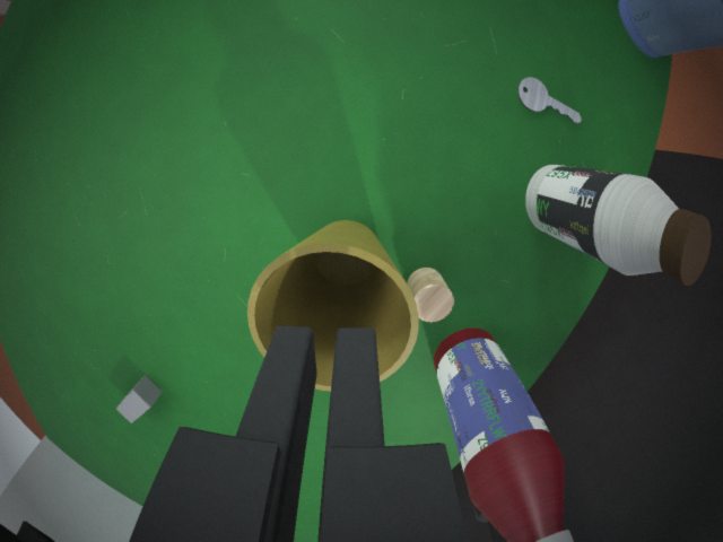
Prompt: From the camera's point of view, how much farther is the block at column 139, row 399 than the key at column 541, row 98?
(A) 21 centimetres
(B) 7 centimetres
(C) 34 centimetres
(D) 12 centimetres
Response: (B)

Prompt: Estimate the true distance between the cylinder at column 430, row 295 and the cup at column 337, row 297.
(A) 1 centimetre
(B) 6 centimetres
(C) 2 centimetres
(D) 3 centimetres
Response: (B)

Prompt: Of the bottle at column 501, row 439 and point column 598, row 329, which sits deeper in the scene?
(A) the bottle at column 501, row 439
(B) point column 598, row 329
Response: (B)

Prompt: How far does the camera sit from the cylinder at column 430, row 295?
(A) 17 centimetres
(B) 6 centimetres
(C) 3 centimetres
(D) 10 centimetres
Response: (A)

